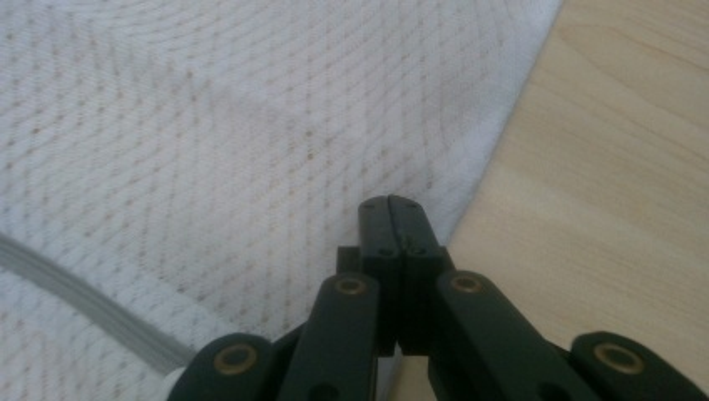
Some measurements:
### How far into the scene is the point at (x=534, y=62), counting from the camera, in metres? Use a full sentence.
The range from the camera to the point at (x=534, y=62) is 0.14 m.

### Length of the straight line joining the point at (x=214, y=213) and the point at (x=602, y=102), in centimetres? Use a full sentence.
The segment joining the point at (x=214, y=213) and the point at (x=602, y=102) has a length of 15 cm.

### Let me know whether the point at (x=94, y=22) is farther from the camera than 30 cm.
no

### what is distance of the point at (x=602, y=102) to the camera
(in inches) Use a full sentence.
The camera sees the point at (x=602, y=102) at a depth of 5 in.

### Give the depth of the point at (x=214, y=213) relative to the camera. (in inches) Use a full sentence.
From the lens, the point at (x=214, y=213) is about 5 in away.

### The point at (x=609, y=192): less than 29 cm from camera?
yes

